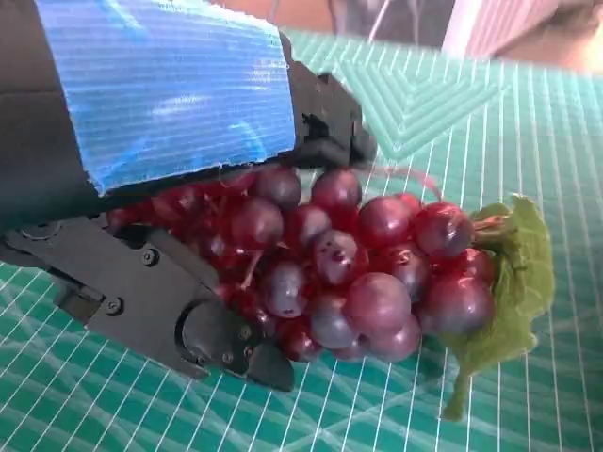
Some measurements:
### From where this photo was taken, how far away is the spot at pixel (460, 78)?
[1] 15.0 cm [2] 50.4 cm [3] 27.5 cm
3

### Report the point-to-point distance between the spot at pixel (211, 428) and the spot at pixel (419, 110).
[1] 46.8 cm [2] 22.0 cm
2

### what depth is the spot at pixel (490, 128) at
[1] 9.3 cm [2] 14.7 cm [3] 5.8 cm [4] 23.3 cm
4

